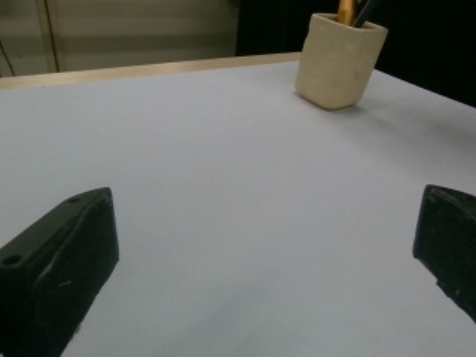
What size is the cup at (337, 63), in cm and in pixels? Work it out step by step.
Physical span ≈ 10.2 cm
Endpoints: (325, 107), (348, 27)
Span in the image = √((348 − 325)² + (107 − 27)²) = 83 px
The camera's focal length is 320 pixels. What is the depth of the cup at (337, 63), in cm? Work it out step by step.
Distance from the camera = focal length × physical span ÷ span in the image = 320 × 10.2 ÷ 83 = 39.3 cm
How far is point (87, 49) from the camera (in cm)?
143.3
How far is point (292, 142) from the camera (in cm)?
36.3
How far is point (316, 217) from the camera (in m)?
0.265
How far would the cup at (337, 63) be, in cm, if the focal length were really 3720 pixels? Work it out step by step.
Distance from the camera = focal length × physical span ÷ span in the image = 3720 × 10.2 ÷ 83 = 457.2 cm
